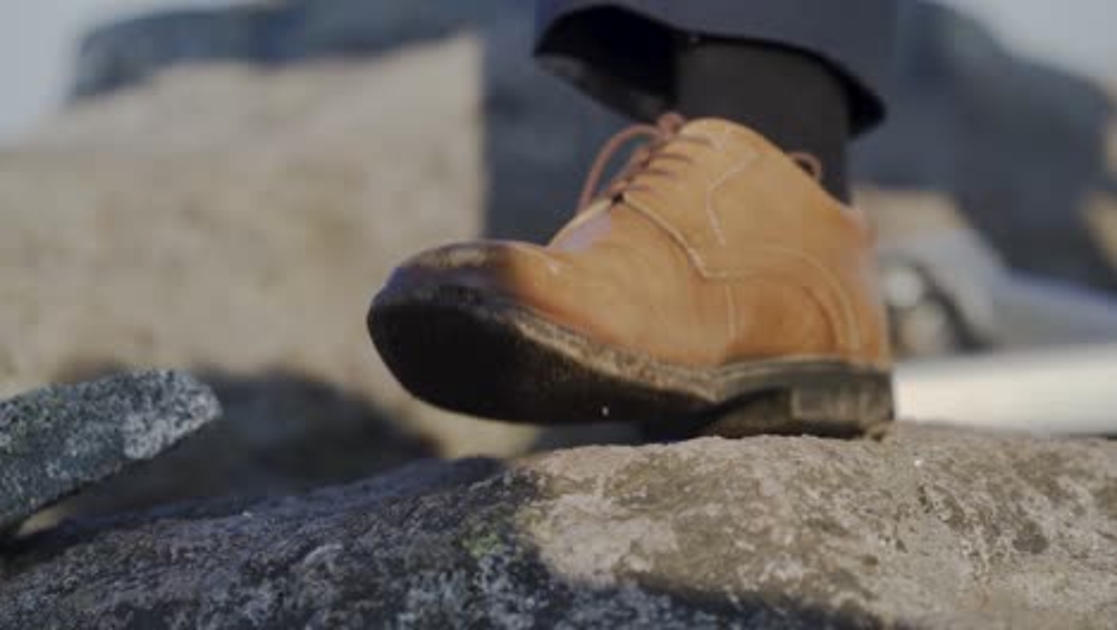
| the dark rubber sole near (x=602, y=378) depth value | 1.030 m |
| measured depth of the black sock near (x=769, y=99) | 1.179 m |
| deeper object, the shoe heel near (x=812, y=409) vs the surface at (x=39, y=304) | The surface at (x=39, y=304) |
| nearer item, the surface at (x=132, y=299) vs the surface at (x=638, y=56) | The surface at (x=638, y=56) |
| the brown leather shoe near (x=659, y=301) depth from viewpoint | 1.071 m |
